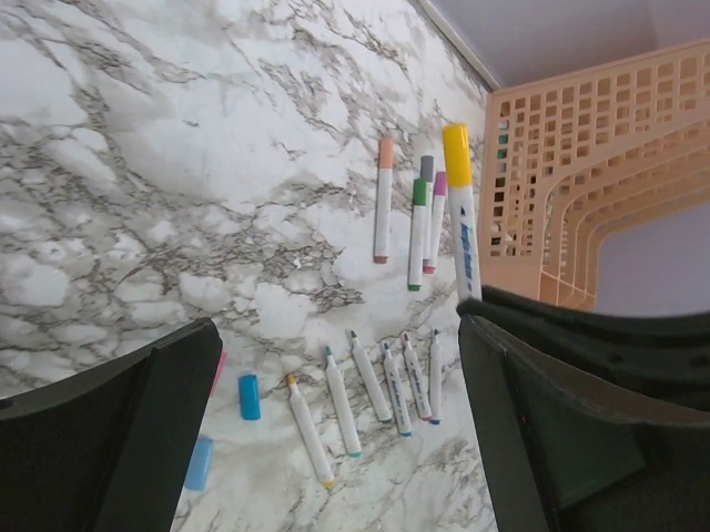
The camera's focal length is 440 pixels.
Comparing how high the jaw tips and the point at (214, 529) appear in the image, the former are higher.
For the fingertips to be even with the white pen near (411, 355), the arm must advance 148 millimeters.
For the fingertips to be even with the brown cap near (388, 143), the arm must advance 287 millimeters.
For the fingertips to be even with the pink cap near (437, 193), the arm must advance 312 millimeters.
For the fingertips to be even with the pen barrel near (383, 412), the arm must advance 85 millimeters.
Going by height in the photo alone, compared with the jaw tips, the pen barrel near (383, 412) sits lower.
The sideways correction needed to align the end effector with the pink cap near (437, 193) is 101 millimeters right.
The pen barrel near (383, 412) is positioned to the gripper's right.
